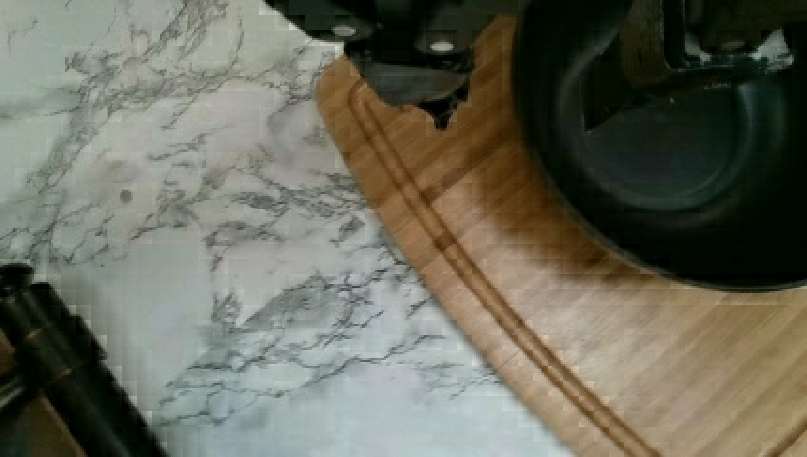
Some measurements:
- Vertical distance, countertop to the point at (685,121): 1.8 cm
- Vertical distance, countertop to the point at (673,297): 1.5 cm
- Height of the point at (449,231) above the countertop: 1.7 cm
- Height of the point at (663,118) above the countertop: 1.8 cm
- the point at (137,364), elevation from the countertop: 0.0 cm
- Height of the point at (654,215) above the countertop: 2.1 cm
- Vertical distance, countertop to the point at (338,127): 2.0 cm
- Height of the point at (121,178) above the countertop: 0.0 cm
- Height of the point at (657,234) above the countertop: 2.8 cm
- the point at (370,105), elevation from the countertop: 1.9 cm
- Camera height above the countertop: 30.1 cm
